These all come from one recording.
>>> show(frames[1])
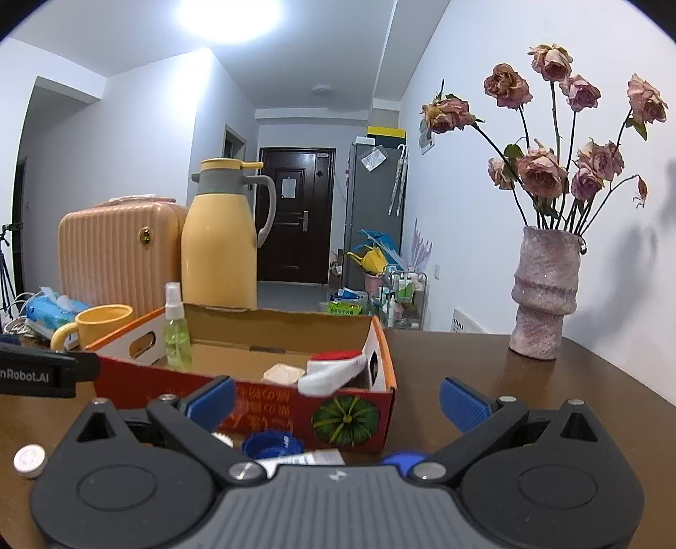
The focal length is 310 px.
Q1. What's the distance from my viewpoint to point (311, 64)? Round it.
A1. Approximately 9 feet.

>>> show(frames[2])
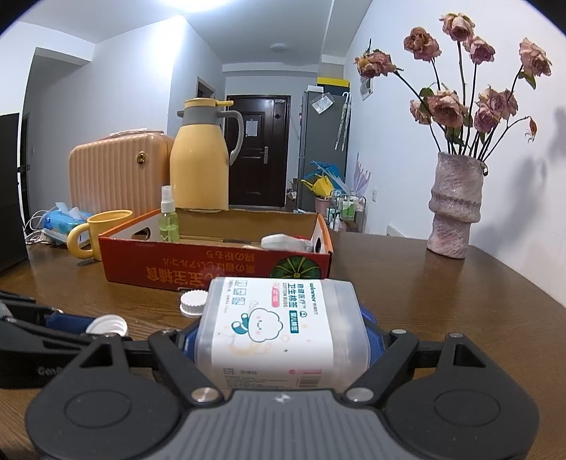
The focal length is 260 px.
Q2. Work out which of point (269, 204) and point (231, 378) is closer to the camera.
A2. Point (231, 378).

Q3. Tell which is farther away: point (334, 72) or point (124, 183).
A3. Point (334, 72).

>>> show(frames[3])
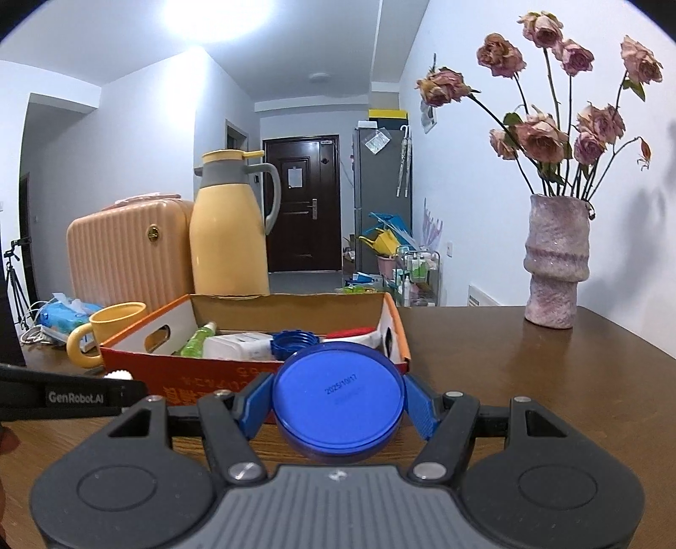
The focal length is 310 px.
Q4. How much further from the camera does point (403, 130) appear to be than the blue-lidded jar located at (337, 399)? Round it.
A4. Approximately 8 feet.

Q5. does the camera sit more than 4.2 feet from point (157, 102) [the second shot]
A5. Yes.

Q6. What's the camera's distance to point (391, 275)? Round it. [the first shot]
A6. Approximately 7 feet.

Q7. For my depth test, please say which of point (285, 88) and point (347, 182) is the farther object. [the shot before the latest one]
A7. Point (285, 88).

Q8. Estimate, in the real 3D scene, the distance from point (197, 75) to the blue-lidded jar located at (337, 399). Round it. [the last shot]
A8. Approximately 11 feet.

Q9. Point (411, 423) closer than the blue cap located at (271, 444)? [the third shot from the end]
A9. No.

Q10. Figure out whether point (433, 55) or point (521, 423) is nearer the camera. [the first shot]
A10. Point (521, 423).

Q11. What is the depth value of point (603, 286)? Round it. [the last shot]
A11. Approximately 2 feet.

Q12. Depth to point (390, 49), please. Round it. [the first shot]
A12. Approximately 7 feet.

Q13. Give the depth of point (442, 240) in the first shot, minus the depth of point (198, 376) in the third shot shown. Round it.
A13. 5 feet.

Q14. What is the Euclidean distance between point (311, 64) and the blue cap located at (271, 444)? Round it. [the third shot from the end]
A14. Approximately 12 feet.

